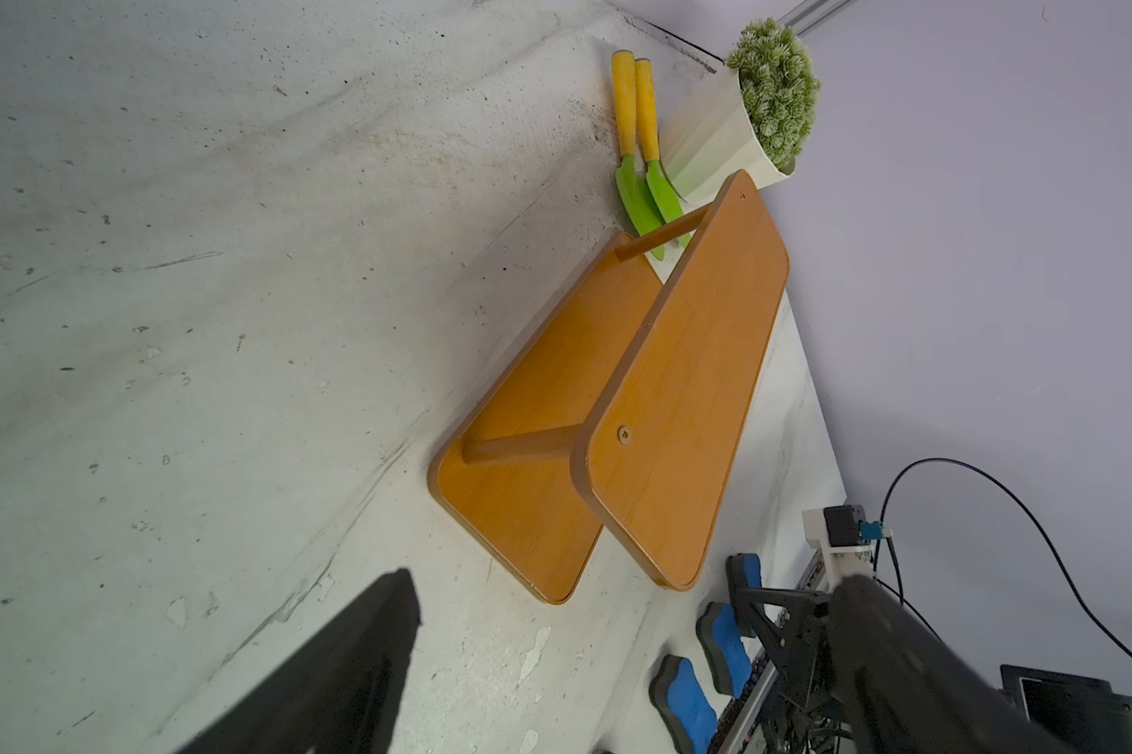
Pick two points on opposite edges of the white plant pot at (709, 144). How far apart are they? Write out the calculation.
Physical size ≈ 11.4 cm
Edge pixels: (667, 176), (751, 124)
Size in the image = sqrt((751 - 667)^2 + (176 - 124)^2) = 99 px
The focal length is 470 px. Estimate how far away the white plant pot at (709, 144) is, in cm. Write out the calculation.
Distance from the camera = focal length * physical size / size in the image = 470 * 11.4 / 99 = 54.1 cm
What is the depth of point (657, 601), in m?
0.412
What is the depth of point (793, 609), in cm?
40.7
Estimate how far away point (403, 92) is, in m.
0.337
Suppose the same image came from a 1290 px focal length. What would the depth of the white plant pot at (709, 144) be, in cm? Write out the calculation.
Distance from the camera = focal length * physical size / size in the image = 1290 * 11.4 / 99 = 148.5 cm
